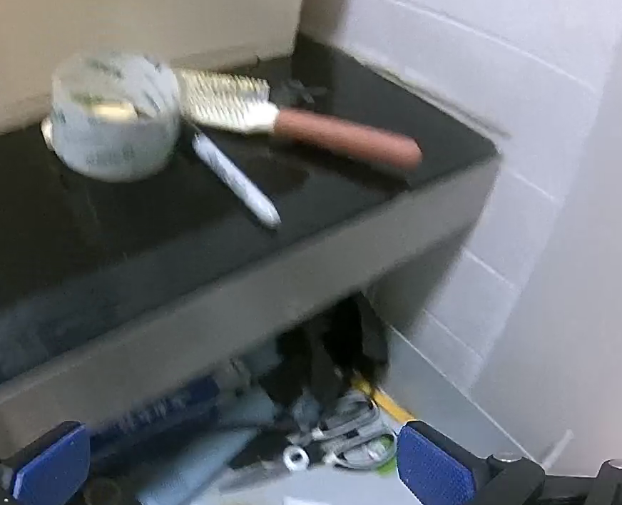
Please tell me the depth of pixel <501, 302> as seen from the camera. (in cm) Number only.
44.2

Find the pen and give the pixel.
<238, 180>

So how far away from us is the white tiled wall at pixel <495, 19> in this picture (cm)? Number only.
34.7

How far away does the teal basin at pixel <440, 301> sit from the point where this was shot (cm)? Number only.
Can't see any teal basin.

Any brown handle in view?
Yes.

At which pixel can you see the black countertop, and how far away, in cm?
<73, 247>, 26.0 centimetres

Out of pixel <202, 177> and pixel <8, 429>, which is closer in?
pixel <8, 429>

